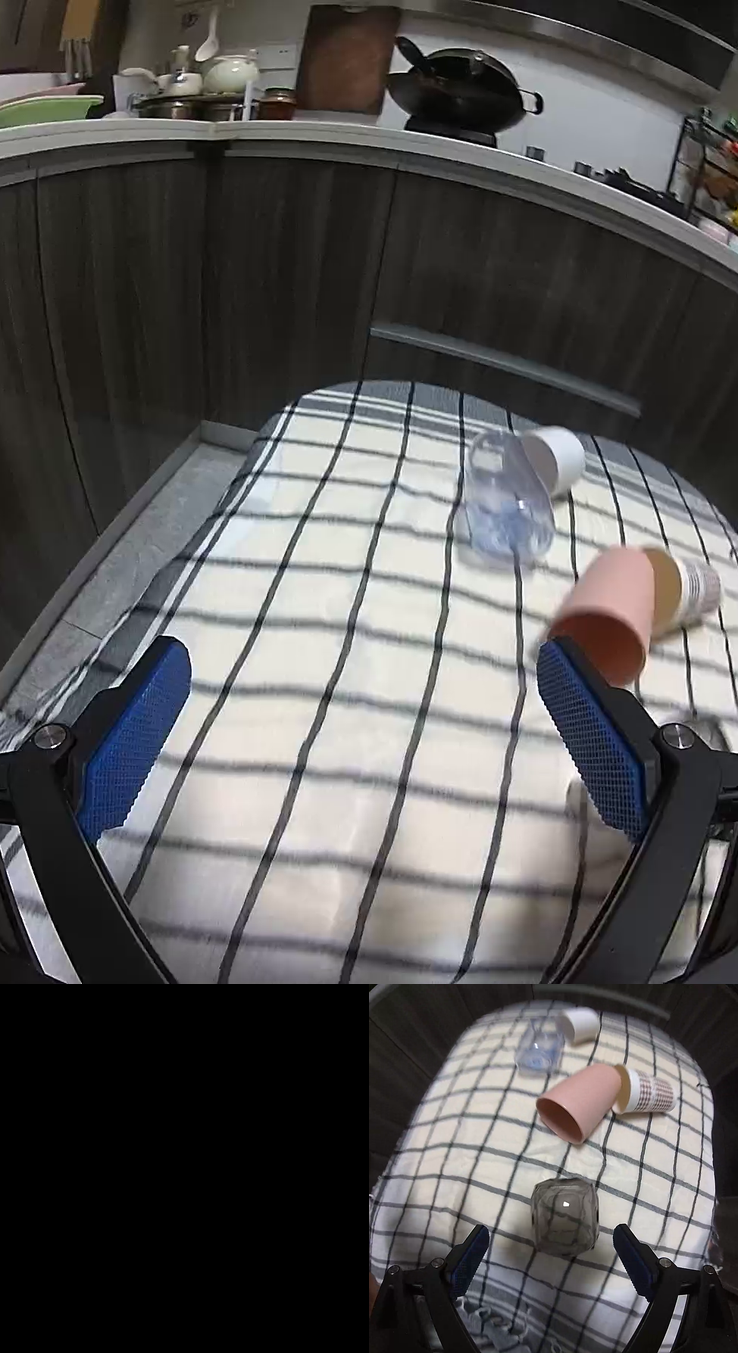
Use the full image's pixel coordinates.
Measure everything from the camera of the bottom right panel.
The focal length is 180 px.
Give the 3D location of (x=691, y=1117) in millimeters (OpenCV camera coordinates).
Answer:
(252, -99, 237)

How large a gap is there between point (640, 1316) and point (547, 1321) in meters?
0.154

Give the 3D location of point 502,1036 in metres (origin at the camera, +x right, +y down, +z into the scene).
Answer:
(-0.105, -0.278, 0.279)

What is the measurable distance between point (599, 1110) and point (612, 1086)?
4.1 centimetres

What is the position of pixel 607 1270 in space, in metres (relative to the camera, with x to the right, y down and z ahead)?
(0.076, 0.140, 0.204)

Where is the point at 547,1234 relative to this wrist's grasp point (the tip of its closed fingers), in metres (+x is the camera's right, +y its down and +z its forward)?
(-0.004, 0.007, 0.001)

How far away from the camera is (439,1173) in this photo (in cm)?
23.4

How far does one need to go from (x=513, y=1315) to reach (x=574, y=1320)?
0.096 m

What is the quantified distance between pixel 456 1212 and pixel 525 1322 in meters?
0.207

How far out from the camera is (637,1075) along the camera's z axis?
0.179 metres

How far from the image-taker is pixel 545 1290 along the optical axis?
0.668 ft

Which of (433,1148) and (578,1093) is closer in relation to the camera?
(578,1093)

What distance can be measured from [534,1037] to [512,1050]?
0.243 ft

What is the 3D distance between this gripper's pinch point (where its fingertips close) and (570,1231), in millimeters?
14

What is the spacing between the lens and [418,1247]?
199mm

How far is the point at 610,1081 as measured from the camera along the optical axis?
19.1 centimetres

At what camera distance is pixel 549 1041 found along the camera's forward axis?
0.706ft

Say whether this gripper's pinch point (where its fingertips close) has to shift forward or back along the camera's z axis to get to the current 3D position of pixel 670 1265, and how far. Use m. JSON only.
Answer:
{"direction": "back", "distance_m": 0.066}

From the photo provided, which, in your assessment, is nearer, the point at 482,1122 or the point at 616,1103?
the point at 616,1103

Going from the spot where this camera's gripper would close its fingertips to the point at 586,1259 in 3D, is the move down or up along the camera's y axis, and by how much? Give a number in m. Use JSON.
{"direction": "down", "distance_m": 0.077}

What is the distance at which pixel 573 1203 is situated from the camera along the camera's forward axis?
13.0 cm

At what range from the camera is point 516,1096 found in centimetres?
25.2

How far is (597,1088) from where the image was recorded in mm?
184

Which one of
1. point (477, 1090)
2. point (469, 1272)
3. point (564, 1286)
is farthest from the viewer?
point (477, 1090)

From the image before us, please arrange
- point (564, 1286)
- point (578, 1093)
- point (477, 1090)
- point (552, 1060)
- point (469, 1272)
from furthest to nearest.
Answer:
point (477, 1090) > point (552, 1060) > point (564, 1286) > point (578, 1093) > point (469, 1272)

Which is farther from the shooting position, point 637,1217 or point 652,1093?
point 637,1217

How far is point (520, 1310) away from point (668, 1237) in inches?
10.00
